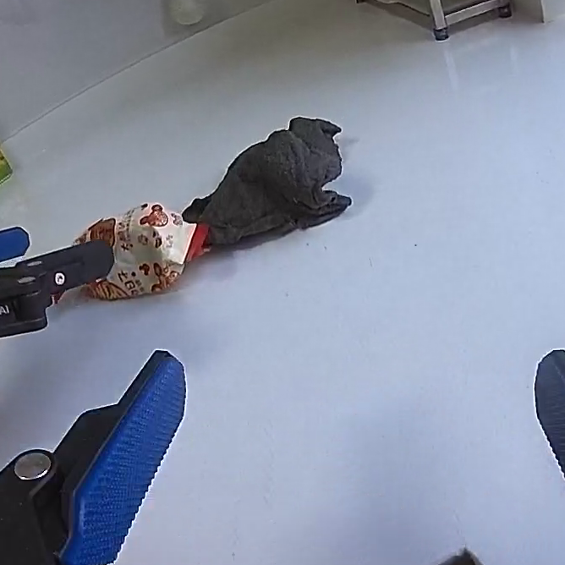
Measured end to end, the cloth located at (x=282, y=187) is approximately 8.7 centimeters.
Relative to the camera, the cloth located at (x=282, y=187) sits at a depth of 26.9 centimeters.
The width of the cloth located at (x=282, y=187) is 5.3 centimeters.
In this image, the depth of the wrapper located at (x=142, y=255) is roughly 26.8 centimeters.
